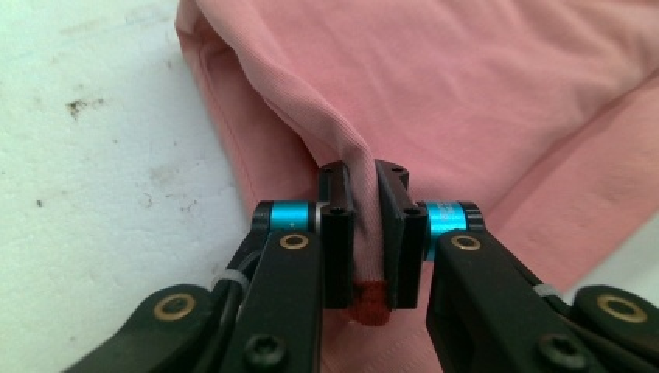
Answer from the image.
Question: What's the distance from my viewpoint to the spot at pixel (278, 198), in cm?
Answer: 11.2 cm

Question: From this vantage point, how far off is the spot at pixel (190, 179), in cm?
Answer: 12.5 cm

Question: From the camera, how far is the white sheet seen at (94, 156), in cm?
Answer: 12.4 cm

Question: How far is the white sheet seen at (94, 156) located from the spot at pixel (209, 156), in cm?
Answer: 4.1 cm

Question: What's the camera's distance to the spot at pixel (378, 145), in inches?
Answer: 5.6 in

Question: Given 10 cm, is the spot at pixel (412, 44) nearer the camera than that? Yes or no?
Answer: no

